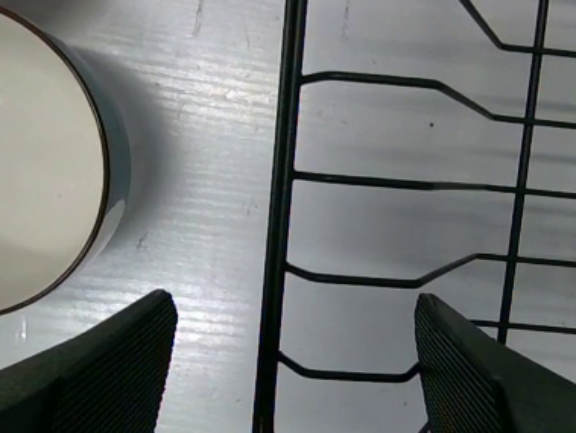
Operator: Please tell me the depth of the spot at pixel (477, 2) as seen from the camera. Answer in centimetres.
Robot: roughly 26 cm
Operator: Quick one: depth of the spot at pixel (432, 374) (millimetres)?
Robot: roughly 127 mm
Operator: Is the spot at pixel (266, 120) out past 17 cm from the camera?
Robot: yes
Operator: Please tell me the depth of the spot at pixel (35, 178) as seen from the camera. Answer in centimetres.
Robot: roughly 27 cm
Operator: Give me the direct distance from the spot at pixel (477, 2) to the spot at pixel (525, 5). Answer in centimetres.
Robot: roughly 2 cm
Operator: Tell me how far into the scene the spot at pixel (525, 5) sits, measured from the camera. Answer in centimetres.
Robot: roughly 26 cm
